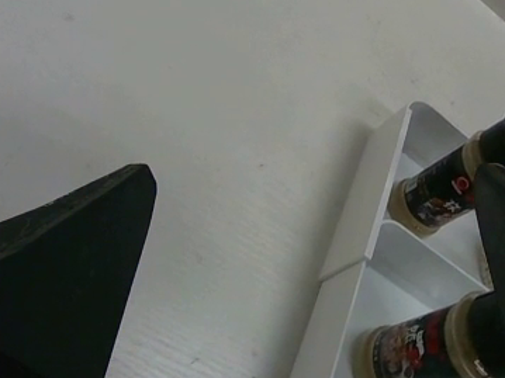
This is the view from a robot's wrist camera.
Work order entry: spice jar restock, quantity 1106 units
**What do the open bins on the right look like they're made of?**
Smooth, hard plastic

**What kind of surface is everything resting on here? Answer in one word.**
Table

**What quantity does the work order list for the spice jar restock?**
1106 units

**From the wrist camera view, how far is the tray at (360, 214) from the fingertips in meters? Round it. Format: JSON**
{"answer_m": 0.16}

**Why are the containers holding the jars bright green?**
They aren't green; the containers holding the jars are white.

